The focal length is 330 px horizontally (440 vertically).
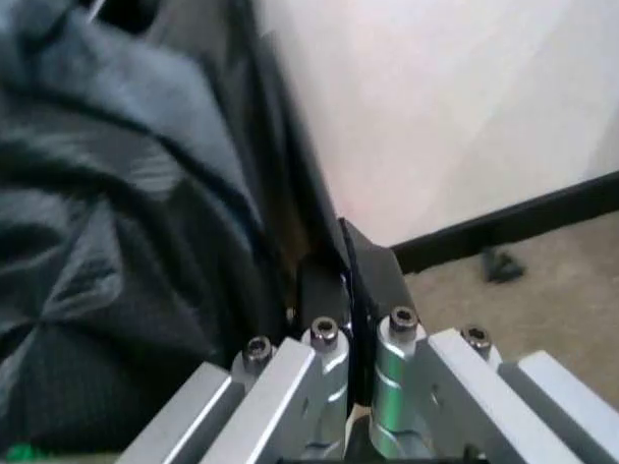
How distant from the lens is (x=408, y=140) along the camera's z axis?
0.41m

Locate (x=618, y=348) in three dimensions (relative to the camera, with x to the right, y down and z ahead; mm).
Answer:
(330, 93, 353)

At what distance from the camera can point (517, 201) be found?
44.6cm

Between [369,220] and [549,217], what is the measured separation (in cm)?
24.1

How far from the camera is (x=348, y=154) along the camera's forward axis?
425mm

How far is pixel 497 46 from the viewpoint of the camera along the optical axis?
357 mm

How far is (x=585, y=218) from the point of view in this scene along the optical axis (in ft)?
1.46

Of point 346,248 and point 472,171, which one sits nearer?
point 346,248

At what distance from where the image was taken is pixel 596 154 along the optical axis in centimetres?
40.9

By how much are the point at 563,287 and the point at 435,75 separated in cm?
25.6

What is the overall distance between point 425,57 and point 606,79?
7.91 inches

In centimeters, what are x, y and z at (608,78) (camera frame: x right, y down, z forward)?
(32.9, -12.7, 36.7)

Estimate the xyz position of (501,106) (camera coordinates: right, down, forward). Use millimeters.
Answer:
(223, -110, 387)

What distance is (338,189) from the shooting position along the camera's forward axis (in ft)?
1.48

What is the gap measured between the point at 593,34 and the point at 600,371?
0.872 ft

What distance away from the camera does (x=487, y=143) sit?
409 mm

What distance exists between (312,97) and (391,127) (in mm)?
101

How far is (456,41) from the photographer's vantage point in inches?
14.08

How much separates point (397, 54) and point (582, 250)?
30.9cm

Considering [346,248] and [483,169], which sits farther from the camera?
[483,169]
